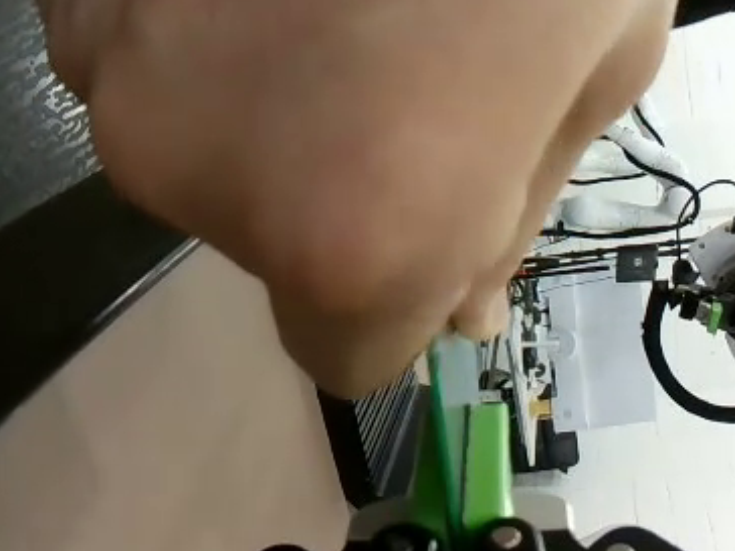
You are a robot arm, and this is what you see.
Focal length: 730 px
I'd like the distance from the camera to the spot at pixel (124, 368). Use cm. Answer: 29.5
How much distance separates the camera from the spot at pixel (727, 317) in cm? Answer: 60.0
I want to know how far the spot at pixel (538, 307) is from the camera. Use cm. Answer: 261.9
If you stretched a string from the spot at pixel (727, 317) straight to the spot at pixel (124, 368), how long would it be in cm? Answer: 52.2
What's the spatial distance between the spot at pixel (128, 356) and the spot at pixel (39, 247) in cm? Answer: 7.0
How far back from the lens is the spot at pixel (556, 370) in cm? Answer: 252.9
